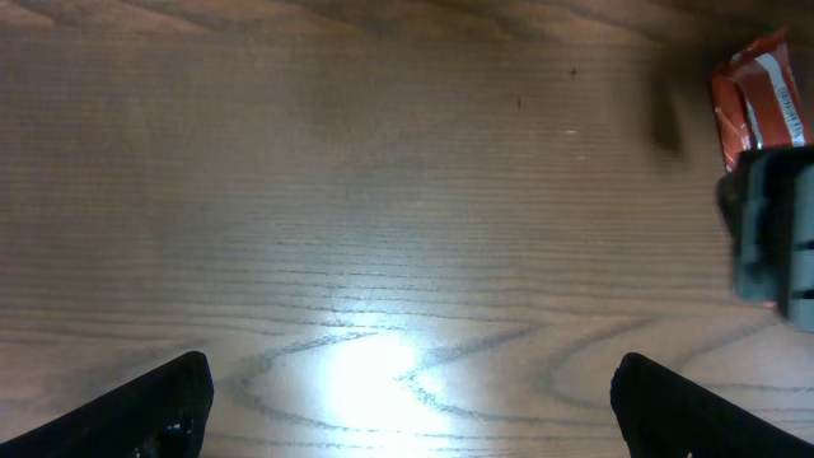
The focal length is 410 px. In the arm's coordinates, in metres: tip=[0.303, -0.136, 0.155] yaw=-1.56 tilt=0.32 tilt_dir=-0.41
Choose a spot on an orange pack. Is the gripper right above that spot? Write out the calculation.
Orange pack: pixel (756, 97)
Where the gripper would land: (373, 239)
Offset right in the image ≈ 0.219 m
Offset up in the image ≈ 0.088 m
Image right, in the arm's axes = (cos(yaw), sin(yaw)) = (cos(-1.56), sin(-1.56)) = (0.011, -1.000)
Image up, in the arm's axes = (-sin(yaw), cos(yaw)) = (1.000, 0.011)
Move = offset right × image right + offset up × image up = 0.219 × (0.011, -1.000) + 0.088 × (1.000, 0.011) = (0.090, -0.218) m
New position = tip + move = (0.303, -0.136) + (0.090, -0.218) = (0.393, -0.354) m
Distance to move = √(0.090² + (-0.218)²) = 0.236 m
Lined up (within 0.02 m)? 0.236 ≥ 0.02, so no
